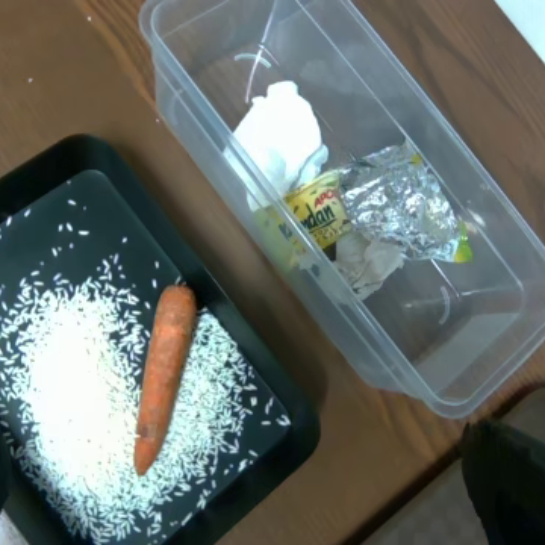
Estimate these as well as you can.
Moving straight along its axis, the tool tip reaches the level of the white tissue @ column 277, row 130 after 12.4 inches.
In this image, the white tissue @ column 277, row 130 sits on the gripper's right.
